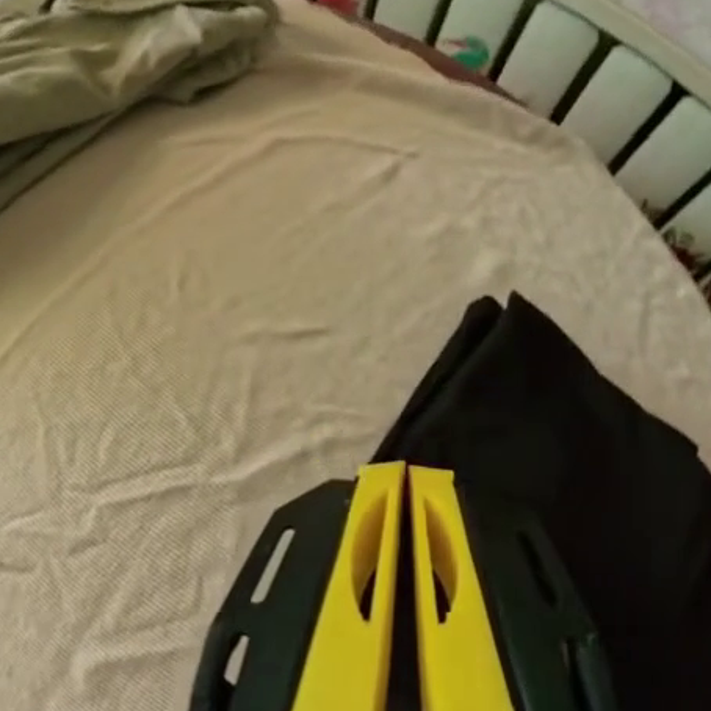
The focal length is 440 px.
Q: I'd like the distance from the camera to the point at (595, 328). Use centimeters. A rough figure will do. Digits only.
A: 26
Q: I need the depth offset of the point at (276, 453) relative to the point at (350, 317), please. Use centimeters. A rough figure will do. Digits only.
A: -4
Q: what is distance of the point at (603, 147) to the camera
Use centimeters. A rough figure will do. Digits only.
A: 66
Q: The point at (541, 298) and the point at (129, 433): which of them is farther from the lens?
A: point at (541, 298)
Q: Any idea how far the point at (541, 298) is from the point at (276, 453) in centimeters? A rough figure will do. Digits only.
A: 18
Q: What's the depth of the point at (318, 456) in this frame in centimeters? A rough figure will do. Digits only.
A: 19
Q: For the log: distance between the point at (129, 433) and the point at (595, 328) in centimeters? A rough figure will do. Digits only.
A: 27
